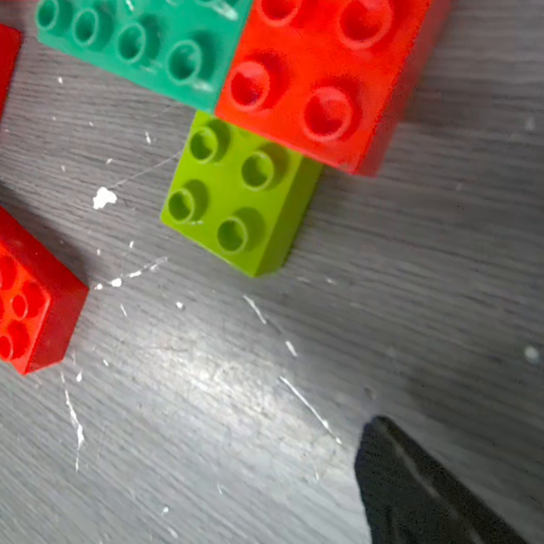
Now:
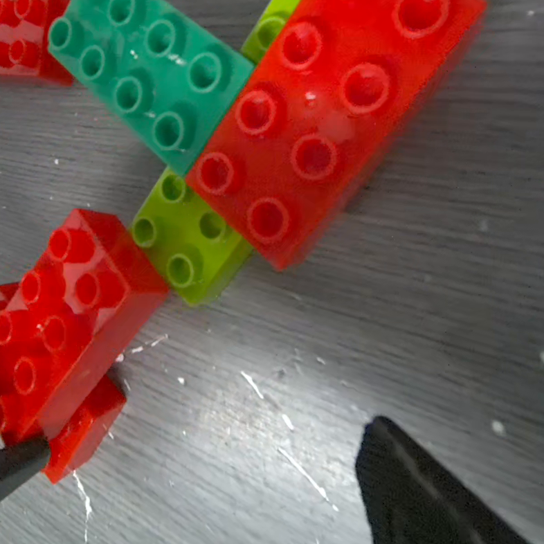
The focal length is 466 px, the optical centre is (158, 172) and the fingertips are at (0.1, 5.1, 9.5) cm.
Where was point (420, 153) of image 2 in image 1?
[458, 44]
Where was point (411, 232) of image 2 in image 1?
[442, 135]
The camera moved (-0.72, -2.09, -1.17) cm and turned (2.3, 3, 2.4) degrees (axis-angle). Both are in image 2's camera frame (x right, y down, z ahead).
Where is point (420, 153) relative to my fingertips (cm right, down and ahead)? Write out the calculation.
Same point in image 1: (458, 44)
Lens distortion: small
Corrected for the turn = (458, 44) rotated by (-2.3, -3, -2.4) degrees = (417, 56)
Parallax in y = 56 - 153 = -97 px
Pixels from centre = 56 - 172 = -116 px
Depth = (focal length * move down - pixels from centre * move ahead) / parallax = (466 * (-2.09) - (-116) * (-1.17)) / (-97) = (-973.94 - 135.72) / (-97) = -1109.66 / (-97) = 11.4 cm
Right of the camera = (x - centre x) * depth / focal length = (420 - 158) * 11.4 / 466 = 6.4 cm
Down from the camera = (y - centre y) * depth / focal length = (153 - 172) * 11.4 / 466 = -0.5 cm
Offset = (right, down, depth) - fingertips = (6.4, -0.5, 11.4) - (0.1, 5.1, 9.5) = (6.3, -5.6, 1.9) cm
Between the fingers? no
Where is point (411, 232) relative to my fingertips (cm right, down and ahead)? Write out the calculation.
Same point in image 1: (442, 135)
Lens distortion: small
Corrected for the turn = (442, 135) rotated by (-2.3, -3, -2.4) degrees = (407, 144)
Parallax in y = 144 - 232 = -88 px
Pixels from centre = 144 - 172 = -28 px
Depth = (focal length * move down - pixels from centre * move ahead) / parallax = (466 * (-2.09) - (-28) * (-1.17)) / (-88) = (-973.94 - 32.76) / (-88) = -1006.7 / (-88) = 11.4 cm
Right of the camera = (x - centre x) * depth / focal length = (411 - 158) * 11.4 / 466 = 6.2 cm
Down from the camera = (y - centre y) * depth / focal length = (232 - 172) * 11.4 / 466 = 1.5 cm
Offset = (right, down, depth) - fingertips = (6.2, 1.5, 11.4) - (0.1, 5.1, 9.5) = (6.1, -3.6, 1.9) cm
Between the fingers? no
